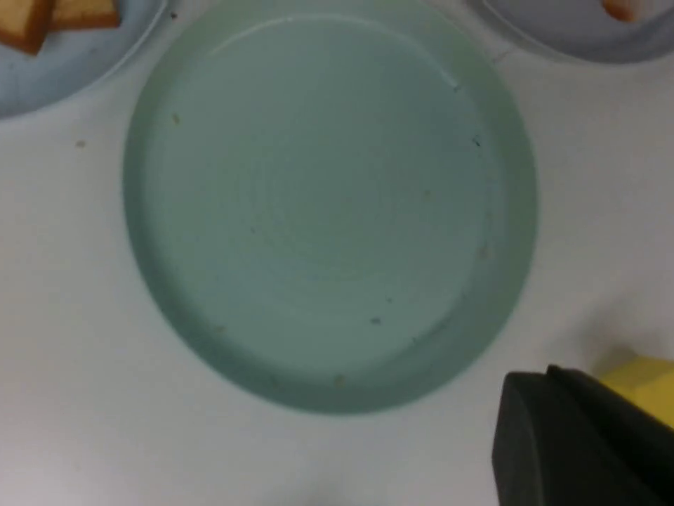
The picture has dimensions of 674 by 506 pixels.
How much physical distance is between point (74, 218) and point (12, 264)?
0.031m

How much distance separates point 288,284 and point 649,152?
20.2 centimetres

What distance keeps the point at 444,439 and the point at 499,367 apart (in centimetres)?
4.3

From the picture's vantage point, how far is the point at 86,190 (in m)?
0.263

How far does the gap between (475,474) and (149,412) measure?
0.150 metres

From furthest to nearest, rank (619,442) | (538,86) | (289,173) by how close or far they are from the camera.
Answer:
1. (538,86)
2. (289,173)
3. (619,442)

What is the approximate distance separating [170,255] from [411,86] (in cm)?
13.6

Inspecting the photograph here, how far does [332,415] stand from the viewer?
270 millimetres

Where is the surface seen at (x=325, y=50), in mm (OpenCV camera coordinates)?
(-5, -92, 290)

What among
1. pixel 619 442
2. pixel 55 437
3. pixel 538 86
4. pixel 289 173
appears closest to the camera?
pixel 619 442

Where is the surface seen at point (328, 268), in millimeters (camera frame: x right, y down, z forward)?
(-4, 7, 284)

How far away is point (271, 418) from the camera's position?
10.75 inches

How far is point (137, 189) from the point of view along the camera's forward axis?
0.836ft

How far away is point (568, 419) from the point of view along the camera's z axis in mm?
101

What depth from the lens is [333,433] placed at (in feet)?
0.917

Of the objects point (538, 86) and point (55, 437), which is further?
point (538, 86)

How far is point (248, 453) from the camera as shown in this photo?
26.9cm

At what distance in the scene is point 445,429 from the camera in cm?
29.3

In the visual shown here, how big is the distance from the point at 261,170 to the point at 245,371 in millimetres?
88

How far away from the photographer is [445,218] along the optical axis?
30.0 centimetres

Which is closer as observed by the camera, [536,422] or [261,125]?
[536,422]

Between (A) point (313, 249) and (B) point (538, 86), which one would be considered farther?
(B) point (538, 86)

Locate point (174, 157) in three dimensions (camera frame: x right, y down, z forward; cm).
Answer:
(-7.0, -4.1, 27.0)
